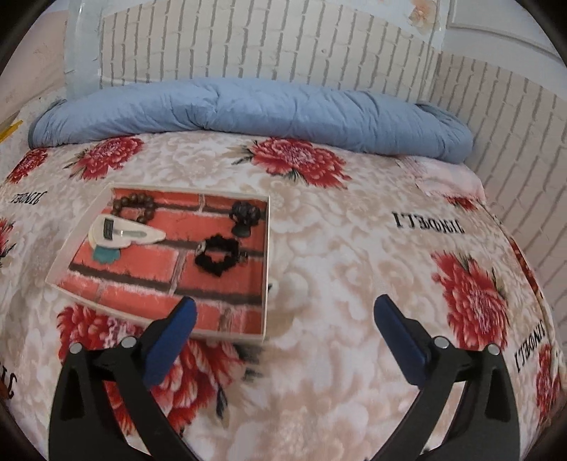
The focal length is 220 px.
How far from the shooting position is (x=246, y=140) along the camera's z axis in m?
0.602

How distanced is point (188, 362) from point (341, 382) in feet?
0.571

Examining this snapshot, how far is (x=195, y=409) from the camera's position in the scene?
6.25 inches

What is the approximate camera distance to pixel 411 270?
339 millimetres

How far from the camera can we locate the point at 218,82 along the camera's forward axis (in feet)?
2.044

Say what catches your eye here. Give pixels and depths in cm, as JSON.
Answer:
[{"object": "clip", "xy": [128, 234], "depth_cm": 27.0}, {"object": "floral bed cover", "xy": [390, 284], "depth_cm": 31.0}]

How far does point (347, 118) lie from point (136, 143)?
67.8 cm

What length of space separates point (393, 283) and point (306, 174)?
312mm

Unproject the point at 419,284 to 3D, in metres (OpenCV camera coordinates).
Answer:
(0.233, 0.090, 0.318)

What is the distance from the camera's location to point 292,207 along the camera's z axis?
15.45 inches

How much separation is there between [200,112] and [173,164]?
0.231 meters

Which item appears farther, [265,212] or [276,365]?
[265,212]

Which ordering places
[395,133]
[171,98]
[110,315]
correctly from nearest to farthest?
[110,315] < [171,98] < [395,133]

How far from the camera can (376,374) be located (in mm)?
208

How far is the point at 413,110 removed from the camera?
629 mm

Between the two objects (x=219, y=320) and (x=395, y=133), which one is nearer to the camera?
(x=219, y=320)

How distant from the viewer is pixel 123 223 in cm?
26.8

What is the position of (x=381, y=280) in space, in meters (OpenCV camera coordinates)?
(0.153, 0.075, 0.313)
